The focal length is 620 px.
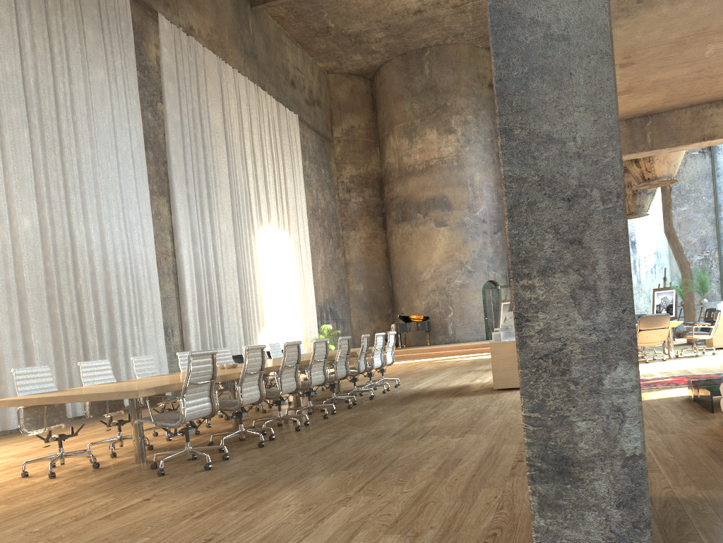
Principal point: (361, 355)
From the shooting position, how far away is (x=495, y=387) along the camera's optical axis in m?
9.22

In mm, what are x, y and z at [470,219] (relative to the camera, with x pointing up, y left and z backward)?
(5163, -4147, -23588)

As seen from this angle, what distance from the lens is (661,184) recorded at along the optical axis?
13.5m

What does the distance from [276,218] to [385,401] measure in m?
11.3

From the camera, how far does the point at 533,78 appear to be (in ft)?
7.89

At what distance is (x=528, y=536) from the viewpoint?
295 cm

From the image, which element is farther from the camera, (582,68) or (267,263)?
(267,263)

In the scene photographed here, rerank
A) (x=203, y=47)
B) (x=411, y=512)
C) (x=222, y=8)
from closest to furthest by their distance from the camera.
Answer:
(x=411, y=512)
(x=203, y=47)
(x=222, y=8)

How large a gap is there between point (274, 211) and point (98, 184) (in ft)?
25.2

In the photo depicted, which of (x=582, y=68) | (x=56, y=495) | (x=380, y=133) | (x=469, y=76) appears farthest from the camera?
(x=380, y=133)

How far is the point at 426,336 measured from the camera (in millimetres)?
24248

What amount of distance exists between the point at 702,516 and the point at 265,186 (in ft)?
56.3

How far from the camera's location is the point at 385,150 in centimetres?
2513

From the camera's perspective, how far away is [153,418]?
5464 mm

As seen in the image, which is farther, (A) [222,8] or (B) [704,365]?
(A) [222,8]

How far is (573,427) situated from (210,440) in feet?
15.5

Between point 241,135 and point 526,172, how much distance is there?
639 inches

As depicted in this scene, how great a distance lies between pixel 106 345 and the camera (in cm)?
1166

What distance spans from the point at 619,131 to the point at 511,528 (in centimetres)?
187

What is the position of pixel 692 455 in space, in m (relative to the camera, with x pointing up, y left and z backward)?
(-0.68, -2.24, -4.20)

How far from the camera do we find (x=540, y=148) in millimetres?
2413

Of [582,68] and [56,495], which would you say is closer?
[582,68]

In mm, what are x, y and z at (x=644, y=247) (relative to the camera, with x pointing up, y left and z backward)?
(3830, -10002, -21948)
